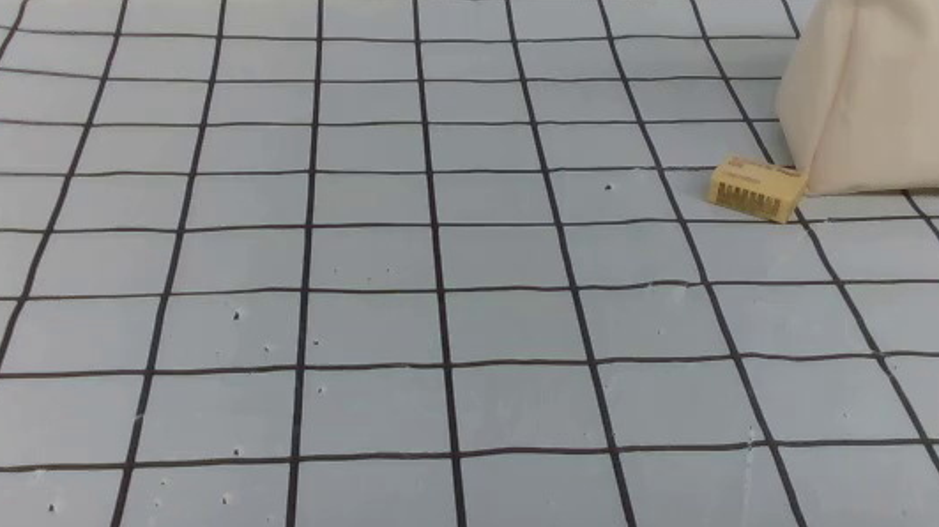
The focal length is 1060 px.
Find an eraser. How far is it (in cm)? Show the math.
Pixel: (757, 191)
Edges: (712, 180), (800, 199)
Span in the image = sqrt((800 - 712)**2 + (199 - 180)**2) = 90 px
True span ~ 3.6 cm
Depth = focal length * true span / span in the image = 1060 * 3.6 / 90 = 42.4 cm
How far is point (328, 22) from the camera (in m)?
0.562
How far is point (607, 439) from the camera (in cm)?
34.2
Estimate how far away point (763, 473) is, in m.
0.333
